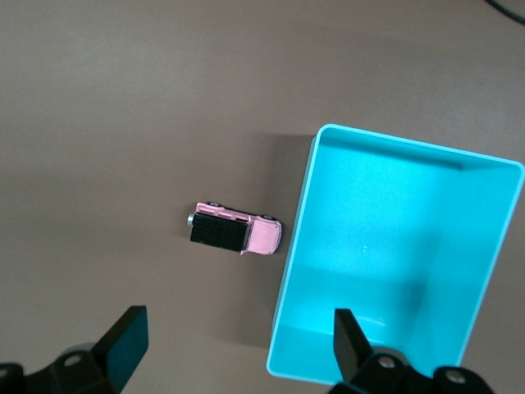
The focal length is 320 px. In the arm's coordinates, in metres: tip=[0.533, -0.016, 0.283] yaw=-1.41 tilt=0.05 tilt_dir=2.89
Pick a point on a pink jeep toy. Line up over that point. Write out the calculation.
Pink jeep toy: at (219, 226)
Spot straight below the gripper: (257, 216)
Offset right in the image ≈ -0.047 m
Offset up in the image ≈ -0.011 m
Image right, in the arm's axes = (cos(yaw), sin(yaw)) = (cos(-1.41), sin(-1.41)) = (0.160, -0.987)
Image up, in the arm's axes = (-sin(yaw), cos(yaw)) = (0.987, 0.160)
Move = offset right · image right + offset up · image up = -0.047 · (0.160, -0.987) + (-0.011) · (0.987, 0.160) = (-0.018, 0.045) m
Goal = tip + move = (0.533, -0.016) + (-0.018, 0.045) = (0.515, 0.029) m
Length of the move = √((-0.018)² + 0.045²) = 0.048 m
Lined up before moving (within 0.02 m)? 0.048 ≥ 0.02, so no
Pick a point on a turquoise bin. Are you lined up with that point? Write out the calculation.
Turquoise bin: at (402, 219)
Spot straight below the gripper: (257, 216)
Offset right in the image ≈ 0.189 m
Offset up in the image ≈ -0.009 m
Image right, in the arm's axes = (cos(yaw), sin(yaw)) = (cos(-1.41), sin(-1.41)) = (0.160, -0.987)
Image up, in the arm's axes = (-sin(yaw), cos(yaw)) = (0.987, 0.160)
Move = offset right · image right + offset up · image up = 0.189 · (0.160, -0.987) + (-0.009) · (0.987, 0.160) = (0.021, -0.188) m
Goal = tip + move = (0.533, -0.016) + (0.021, -0.188) = (0.554, -0.204) m
Length of the move = √(0.021² + (-0.188)²) = 0.189 m
Lined up (within 0.02 m)? 0.189 ≥ 0.02, so no
